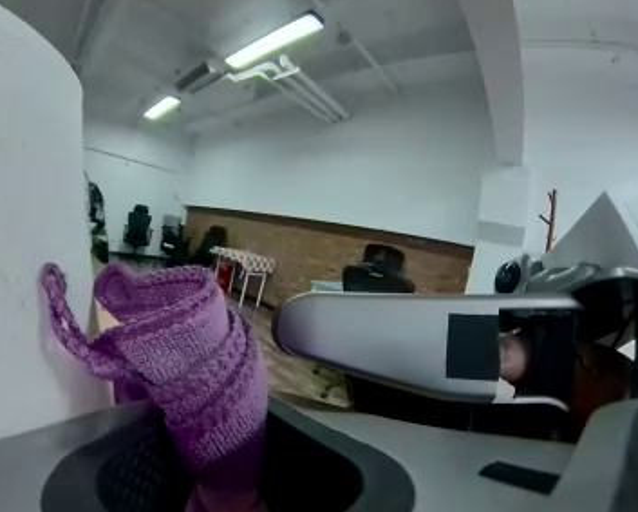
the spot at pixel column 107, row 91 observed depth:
3.9 m.
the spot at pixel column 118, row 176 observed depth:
4.4 m.
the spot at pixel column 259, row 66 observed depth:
2.5 m.
